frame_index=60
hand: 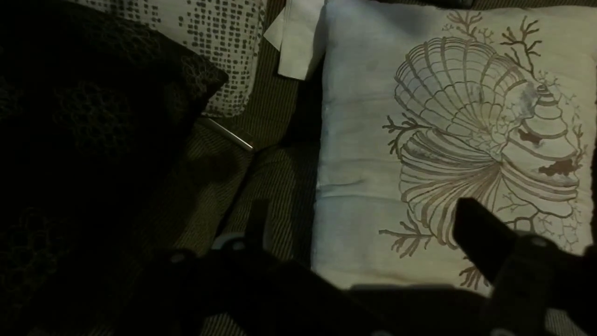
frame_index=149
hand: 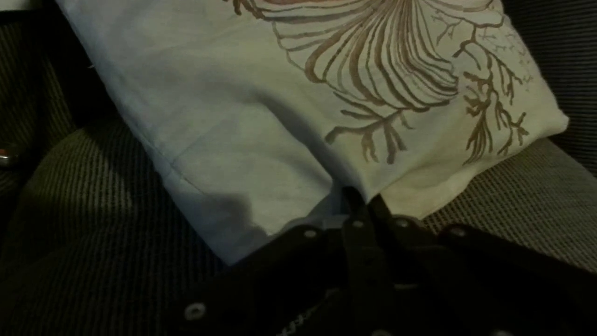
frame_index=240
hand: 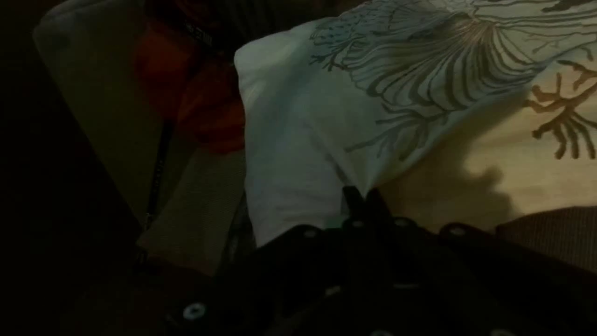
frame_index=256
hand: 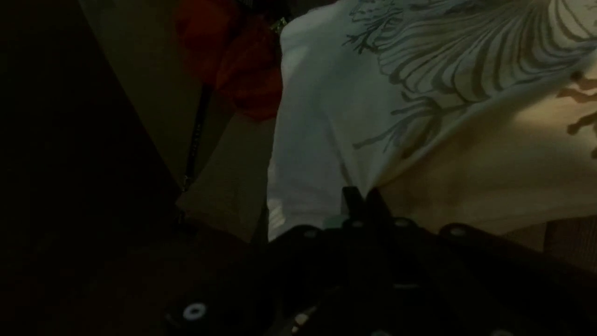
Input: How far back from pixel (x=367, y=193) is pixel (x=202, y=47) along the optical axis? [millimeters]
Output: ~1011 mm
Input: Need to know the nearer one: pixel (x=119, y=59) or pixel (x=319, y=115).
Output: pixel (x=319, y=115)
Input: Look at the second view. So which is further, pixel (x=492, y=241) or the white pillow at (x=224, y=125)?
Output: the white pillow at (x=224, y=125)
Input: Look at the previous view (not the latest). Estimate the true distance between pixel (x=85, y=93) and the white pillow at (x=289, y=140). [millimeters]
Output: ~1364 mm
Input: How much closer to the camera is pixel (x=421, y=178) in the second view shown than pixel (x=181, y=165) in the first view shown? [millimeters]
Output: 295 mm
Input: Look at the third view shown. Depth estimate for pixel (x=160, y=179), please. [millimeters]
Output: ~1368 mm
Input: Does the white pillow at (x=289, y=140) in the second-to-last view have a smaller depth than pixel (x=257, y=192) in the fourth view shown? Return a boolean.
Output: true
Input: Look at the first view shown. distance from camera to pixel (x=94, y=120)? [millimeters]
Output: ~279 mm
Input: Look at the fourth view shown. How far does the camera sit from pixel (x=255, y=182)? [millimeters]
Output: ~1096 mm
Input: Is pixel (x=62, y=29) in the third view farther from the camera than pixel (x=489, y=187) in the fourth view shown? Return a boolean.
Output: true
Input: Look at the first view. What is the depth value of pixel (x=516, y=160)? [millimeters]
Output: ~427 mm
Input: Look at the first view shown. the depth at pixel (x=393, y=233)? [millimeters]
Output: ~409 mm
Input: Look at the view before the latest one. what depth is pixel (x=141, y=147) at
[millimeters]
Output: ~1342 mm
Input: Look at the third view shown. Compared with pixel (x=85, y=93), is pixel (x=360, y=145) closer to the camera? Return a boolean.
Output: true
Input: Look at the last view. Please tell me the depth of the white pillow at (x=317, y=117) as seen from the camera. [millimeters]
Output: ~189 mm
